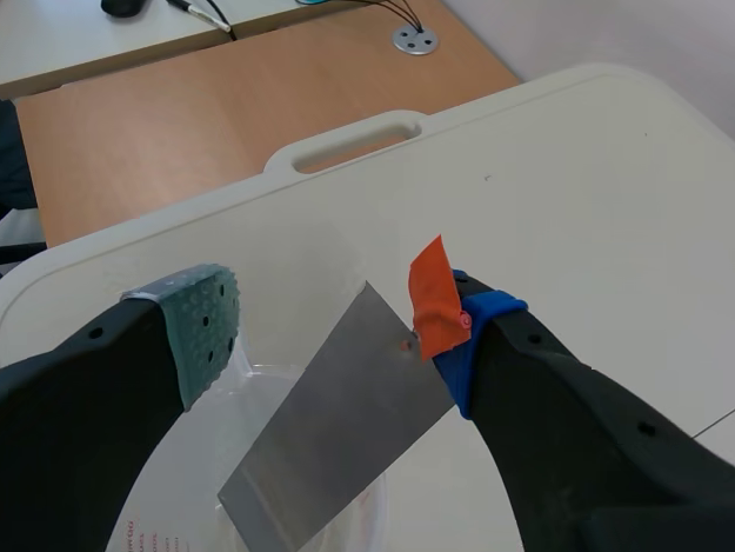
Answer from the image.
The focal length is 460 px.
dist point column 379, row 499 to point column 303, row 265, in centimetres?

14.3 cm.

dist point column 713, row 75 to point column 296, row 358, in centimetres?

52.9 cm.

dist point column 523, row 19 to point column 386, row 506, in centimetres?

70.5 cm.

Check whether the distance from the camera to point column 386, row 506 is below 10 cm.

Nope.

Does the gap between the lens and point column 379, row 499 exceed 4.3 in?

Yep.

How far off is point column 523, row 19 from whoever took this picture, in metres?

0.675 m.

